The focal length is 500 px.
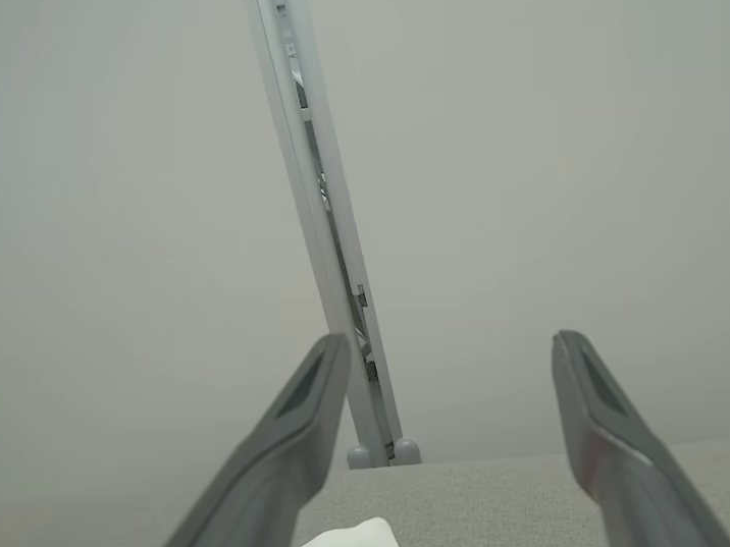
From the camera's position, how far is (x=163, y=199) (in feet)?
2.603

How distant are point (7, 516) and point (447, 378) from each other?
546 millimetres

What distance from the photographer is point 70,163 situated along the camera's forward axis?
81.9 centimetres

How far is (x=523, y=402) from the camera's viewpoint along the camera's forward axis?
2.392 ft

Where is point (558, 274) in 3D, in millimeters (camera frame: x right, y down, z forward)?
(265, 2, 663)

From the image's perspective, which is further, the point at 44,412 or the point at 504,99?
the point at 44,412

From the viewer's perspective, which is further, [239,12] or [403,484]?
[239,12]

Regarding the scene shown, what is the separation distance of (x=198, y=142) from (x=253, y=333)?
0.295 metres

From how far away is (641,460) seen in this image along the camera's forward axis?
0.222 ft

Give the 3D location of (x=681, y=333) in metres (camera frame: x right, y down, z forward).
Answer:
(0.431, 0.084, 0.633)

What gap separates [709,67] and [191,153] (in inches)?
27.52

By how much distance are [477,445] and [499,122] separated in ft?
1.593

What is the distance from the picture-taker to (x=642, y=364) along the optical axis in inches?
25.99

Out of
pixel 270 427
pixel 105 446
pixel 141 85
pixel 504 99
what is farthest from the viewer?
pixel 105 446

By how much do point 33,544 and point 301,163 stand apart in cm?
51.2

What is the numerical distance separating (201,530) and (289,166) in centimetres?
68.8

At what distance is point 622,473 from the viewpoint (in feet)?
0.226

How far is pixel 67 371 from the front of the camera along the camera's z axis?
93.6 centimetres

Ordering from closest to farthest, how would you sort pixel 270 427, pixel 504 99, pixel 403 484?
pixel 270 427, pixel 403 484, pixel 504 99

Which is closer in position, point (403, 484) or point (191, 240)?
point (403, 484)

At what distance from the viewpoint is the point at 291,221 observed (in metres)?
0.747

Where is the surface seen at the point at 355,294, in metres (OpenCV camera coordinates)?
(-0.013, 0.032, 0.762)

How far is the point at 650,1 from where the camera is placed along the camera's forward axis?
54.3cm
